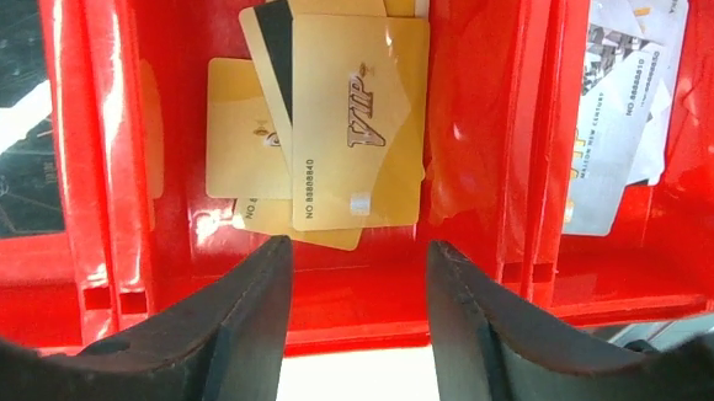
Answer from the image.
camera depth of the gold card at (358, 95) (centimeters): 21.4
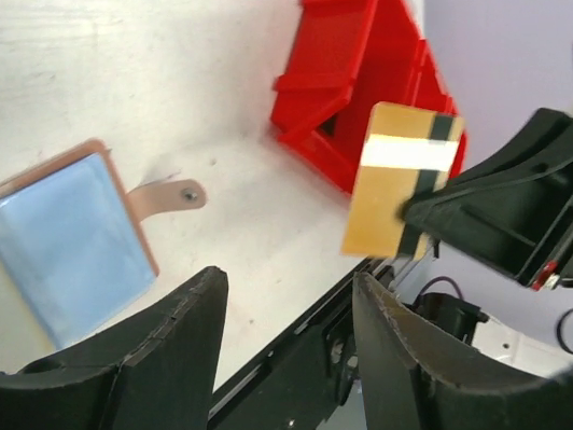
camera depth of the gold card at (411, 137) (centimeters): 24.6
